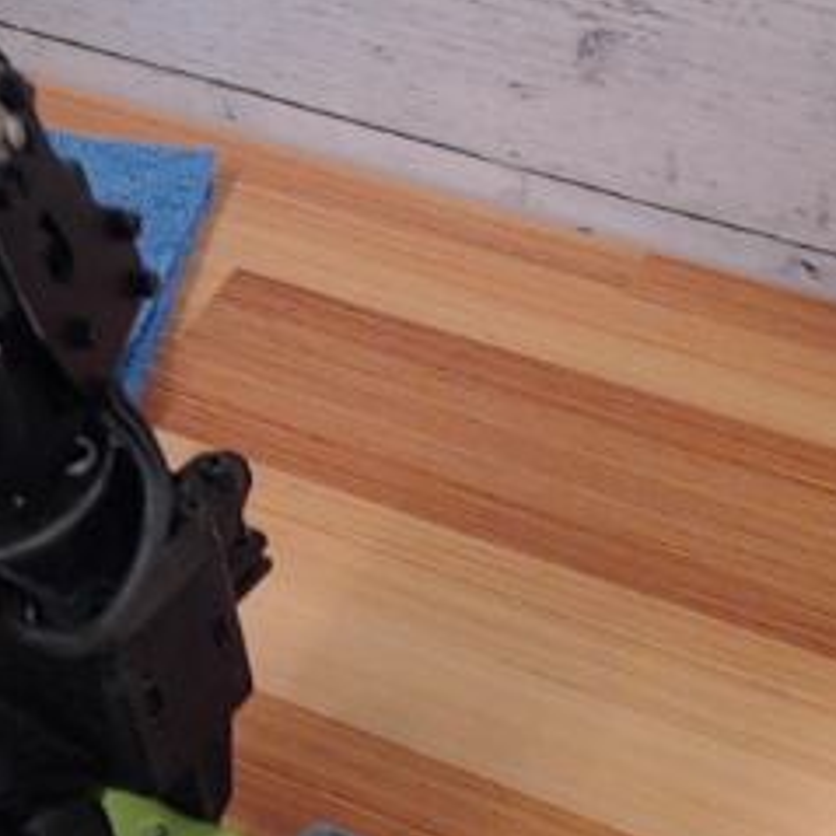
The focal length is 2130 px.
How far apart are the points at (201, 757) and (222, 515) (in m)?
0.048
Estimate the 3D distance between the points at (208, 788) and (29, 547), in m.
0.097
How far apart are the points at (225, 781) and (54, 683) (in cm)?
7.8
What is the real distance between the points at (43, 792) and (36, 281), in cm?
10.7
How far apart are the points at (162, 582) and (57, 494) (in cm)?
2.1
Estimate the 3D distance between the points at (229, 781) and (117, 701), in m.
0.086
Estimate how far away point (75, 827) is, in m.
0.365
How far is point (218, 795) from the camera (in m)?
0.403
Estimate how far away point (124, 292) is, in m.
0.324
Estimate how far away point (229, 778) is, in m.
0.404
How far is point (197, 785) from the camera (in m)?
0.400
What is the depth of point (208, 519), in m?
0.321
